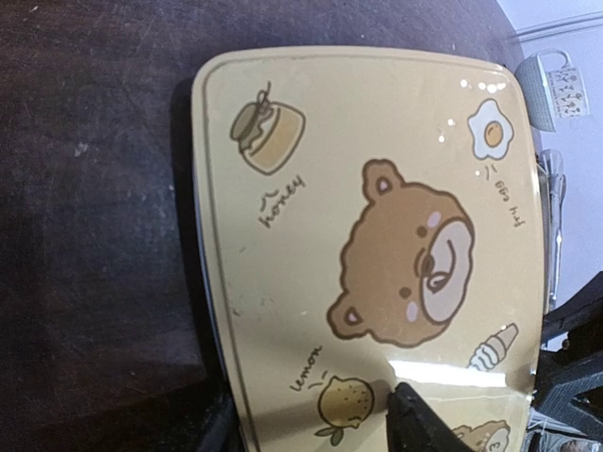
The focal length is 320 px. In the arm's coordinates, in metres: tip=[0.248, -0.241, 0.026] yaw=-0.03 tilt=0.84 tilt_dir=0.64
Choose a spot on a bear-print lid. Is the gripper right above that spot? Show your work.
Bear-print lid: at (367, 179)
Going straight down, the gripper lands at: (313, 400)
Error right in the picture ~ 0.004 m
Error up in the picture ~ 0.068 m
Picture right, in the arm's axes = (cos(yaw), sin(yaw)) = (cos(-0.03), sin(-0.03)) = (1.000, -0.030)
Picture up, in the arm's axes = (-sin(yaw), cos(yaw)) = (0.030, 1.000)
Move = error right * picture right + error up * picture up = 0.004 * (1.000, -0.030) + 0.068 * (0.030, 1.000) = (0.006, 0.068) m
Target = tip + move = (0.248, -0.241) + (0.006, 0.068) = (0.254, -0.173) m
Distance to move = sqrt(0.006**2 + 0.068**2) = 0.068 m
Lined up (within 0.02 m)? 0.068 >= 0.02, so no
